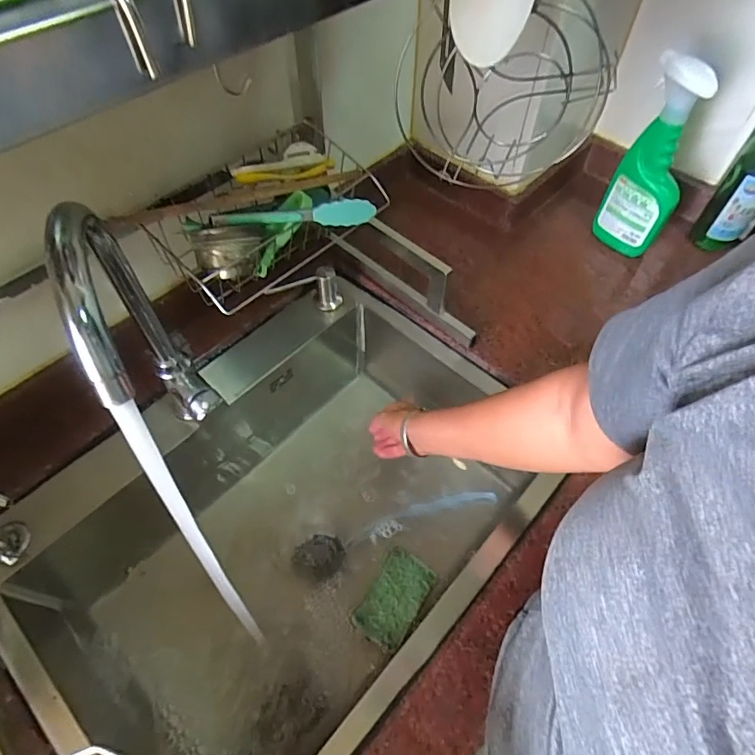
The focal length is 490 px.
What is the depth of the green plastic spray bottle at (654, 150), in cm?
69.8
